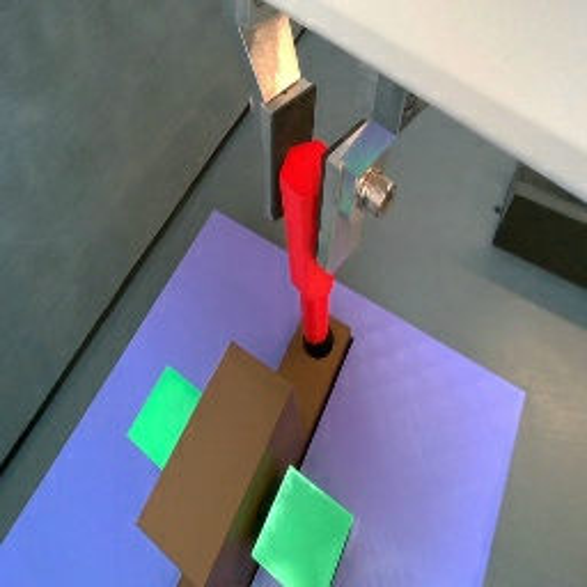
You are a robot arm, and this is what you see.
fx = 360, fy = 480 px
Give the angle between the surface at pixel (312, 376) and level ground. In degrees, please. About 1 deg.
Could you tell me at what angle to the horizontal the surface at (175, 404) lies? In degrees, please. About 1 deg.
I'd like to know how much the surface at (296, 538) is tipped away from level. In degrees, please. About 3 deg.
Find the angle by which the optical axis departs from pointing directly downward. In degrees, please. About 31 deg.
